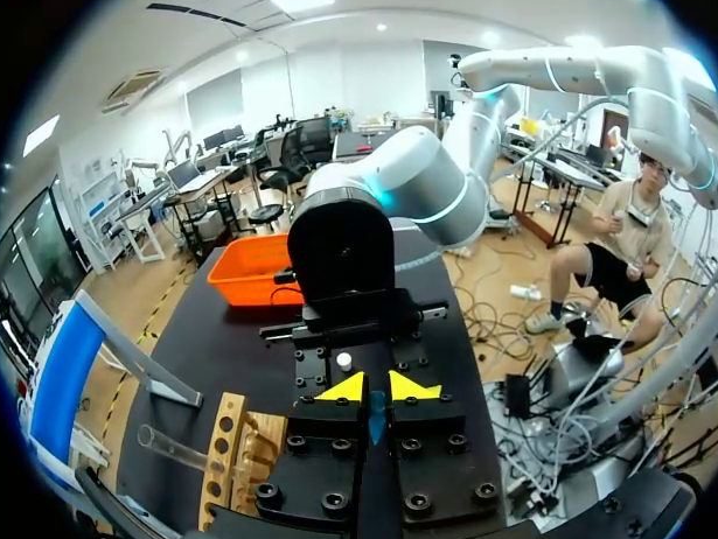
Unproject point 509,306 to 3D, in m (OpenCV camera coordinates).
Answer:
(0.957, 0.227, 1.363)

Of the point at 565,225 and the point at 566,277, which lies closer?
the point at 566,277

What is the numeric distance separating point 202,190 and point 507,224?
2.609 m

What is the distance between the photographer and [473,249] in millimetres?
1845

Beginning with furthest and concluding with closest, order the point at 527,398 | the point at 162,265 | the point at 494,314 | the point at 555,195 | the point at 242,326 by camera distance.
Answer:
1. the point at 555,195
2. the point at 162,265
3. the point at 494,314
4. the point at 527,398
5. the point at 242,326

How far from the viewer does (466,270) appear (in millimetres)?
1668

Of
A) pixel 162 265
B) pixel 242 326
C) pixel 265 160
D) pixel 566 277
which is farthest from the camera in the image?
pixel 265 160

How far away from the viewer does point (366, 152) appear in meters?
1.545

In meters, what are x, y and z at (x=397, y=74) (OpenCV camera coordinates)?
(0.647, -3.748, 3.600)

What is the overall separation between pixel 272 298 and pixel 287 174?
1.890m

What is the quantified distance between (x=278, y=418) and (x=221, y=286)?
0.291m

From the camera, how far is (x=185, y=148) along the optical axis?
3857 millimetres

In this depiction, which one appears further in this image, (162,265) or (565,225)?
(162,265)

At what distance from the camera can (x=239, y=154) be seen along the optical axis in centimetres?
208.0

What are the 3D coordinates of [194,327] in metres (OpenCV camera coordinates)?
(-0.382, 0.126, 0.469)

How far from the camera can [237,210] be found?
2671mm

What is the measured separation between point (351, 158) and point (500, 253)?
1359 millimetres

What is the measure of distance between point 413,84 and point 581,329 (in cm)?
480.3

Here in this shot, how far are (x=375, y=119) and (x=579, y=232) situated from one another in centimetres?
315.1

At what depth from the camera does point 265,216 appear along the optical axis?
6.139ft

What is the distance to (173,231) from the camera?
2.944 m

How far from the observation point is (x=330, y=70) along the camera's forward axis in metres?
3.582

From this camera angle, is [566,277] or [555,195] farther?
[555,195]
